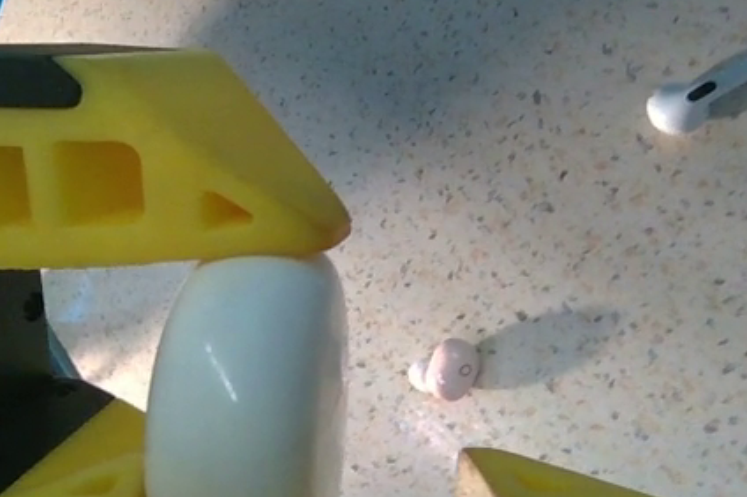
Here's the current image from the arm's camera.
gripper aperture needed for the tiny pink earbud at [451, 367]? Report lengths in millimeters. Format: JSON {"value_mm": 17}
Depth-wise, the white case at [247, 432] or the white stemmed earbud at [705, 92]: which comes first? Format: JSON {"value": "white case"}
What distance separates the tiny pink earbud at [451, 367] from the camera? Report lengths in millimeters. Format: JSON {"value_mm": 230}
